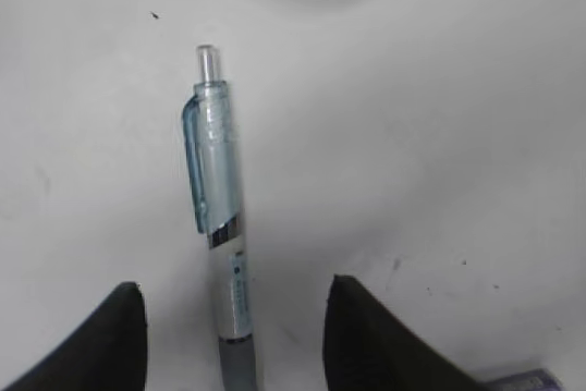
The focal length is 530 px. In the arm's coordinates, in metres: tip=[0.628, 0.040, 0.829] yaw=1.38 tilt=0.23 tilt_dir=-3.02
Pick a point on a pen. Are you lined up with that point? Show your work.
Pen: at (223, 252)
Where the gripper would land: (244, 264)
Gap right in the picture ≈ -0.007 m
Gap up in the picture ≈ 0.004 m
Picture right, in the arm's axes = (cos(yaw), sin(yaw)) = (cos(1.38), sin(1.38)) = (0.190, 0.982)
Picture up, in the arm's axes = (-sin(yaw), cos(yaw)) = (-0.982, 0.190)
Move = gap right · picture right + gap up · picture up = -0.007 · (0.190, 0.982) + 0.004 · (-0.982, 0.190) = (-0.005, -0.006) m
Goal = tip + move = (0.628, 0.040) + (-0.005, -0.006) = (0.623, 0.034) m
Distance to move = √((-0.005)² + (-0.006)²) = 0.008 m
Lined up (within 0.02 m)? 0.008 < 0.02, so yes
